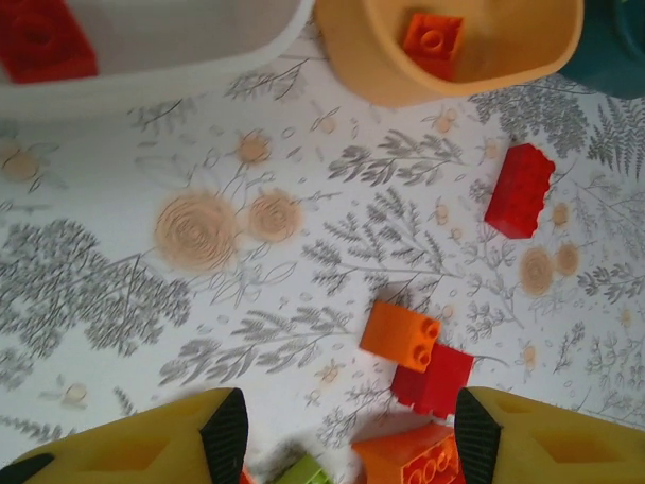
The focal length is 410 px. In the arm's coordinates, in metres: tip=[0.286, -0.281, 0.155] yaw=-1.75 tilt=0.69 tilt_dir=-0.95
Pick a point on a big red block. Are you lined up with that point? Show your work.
Big red block: pixel (46, 47)
Going straight down, the gripper lands at: (218, 329)
Gap right in the image ≈ -0.070 m
Gap up in the image ≈ 0.119 m
Image right, in the arm's axes = (cos(yaw), sin(yaw)) = (cos(-1.75), sin(-1.75)) = (-0.178, -0.984)
Image up, in the arm's axes = (-sin(yaw), cos(yaw)) = (0.984, -0.178)
Move = gap right × image right + gap up × image up = -0.070 × (-0.178, -0.984) + 0.119 × (0.984, -0.178) = (0.130, 0.048) m
New position = tip + move = (0.286, -0.281) + (0.130, 0.048) = (0.416, -0.233) m
Distance to move = √(0.130² + 0.048²) = 0.139 m
Lined up (within 0.02 m)? 0.139 ≥ 0.02, so no
